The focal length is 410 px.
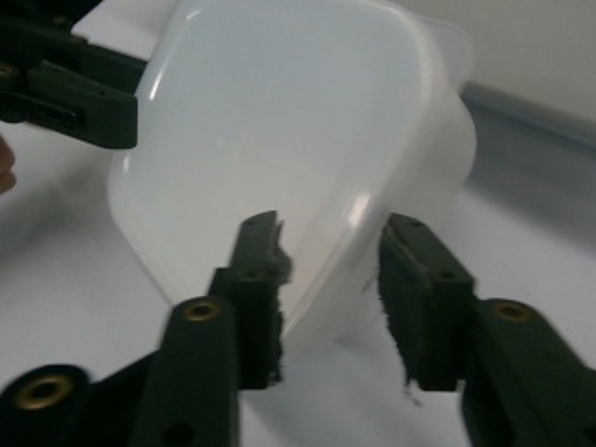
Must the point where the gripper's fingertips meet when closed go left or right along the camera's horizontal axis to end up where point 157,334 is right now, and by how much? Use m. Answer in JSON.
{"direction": "left", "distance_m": 0.077}

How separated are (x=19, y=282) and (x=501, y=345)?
0.921 feet

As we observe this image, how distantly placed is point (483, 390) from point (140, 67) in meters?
0.183

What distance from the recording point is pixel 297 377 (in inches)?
6.51

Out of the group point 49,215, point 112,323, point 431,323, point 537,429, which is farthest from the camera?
point 49,215

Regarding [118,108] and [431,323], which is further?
[118,108]

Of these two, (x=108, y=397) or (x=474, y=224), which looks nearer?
(x=108, y=397)

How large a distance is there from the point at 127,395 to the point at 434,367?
5.3 cm

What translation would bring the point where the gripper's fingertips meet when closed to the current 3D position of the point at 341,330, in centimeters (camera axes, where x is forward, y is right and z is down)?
(2.8, 0.7, 3.1)

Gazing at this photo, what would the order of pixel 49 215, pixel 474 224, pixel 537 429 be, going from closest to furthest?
pixel 537 429, pixel 474 224, pixel 49 215

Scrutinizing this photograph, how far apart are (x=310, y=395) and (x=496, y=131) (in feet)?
0.468

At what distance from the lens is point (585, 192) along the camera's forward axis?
0.522 ft

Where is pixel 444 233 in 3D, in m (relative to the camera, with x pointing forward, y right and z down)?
(0.171, 0.062, 0.004)

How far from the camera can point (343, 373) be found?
0.160m

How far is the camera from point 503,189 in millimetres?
172

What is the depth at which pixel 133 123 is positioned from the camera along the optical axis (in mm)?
165

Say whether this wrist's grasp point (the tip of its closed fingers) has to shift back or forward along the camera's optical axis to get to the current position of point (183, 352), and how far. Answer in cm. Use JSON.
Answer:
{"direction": "back", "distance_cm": 5.3}

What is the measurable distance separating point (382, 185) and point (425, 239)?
0.058ft

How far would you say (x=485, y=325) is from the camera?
6.6 cm

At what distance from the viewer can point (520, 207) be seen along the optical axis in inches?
6.51

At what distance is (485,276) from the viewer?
0.518 feet

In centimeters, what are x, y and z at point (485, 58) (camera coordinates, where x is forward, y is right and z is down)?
(18.8, 8.7, -7.7)

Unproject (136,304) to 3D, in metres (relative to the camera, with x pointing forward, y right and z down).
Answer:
(0.212, -0.085, 0.043)

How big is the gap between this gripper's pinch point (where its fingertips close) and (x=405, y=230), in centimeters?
2.9

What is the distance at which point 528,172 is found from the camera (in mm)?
172

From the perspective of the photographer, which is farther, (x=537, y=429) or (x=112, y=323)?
(x=112, y=323)

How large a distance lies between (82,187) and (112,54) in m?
0.121
